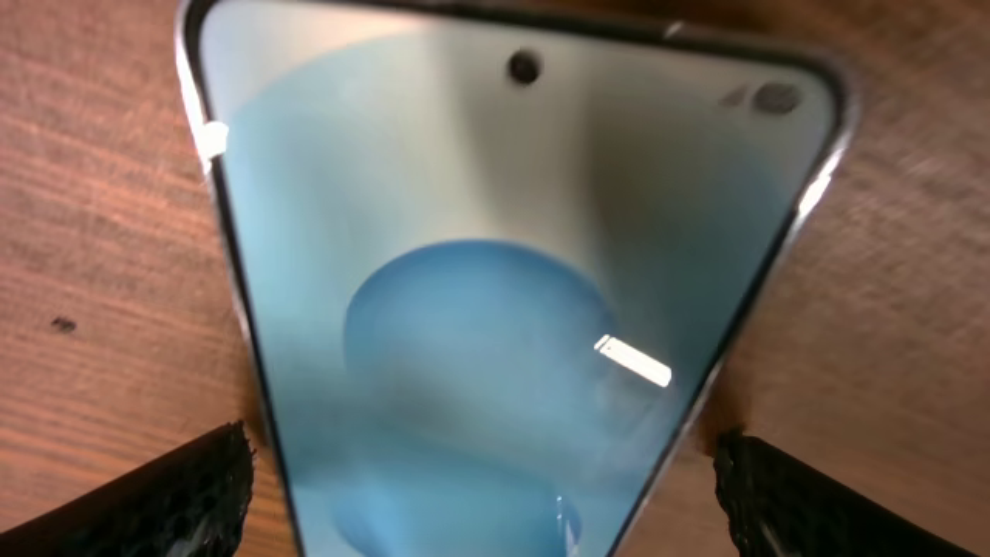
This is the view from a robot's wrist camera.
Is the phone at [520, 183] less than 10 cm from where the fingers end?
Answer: Yes
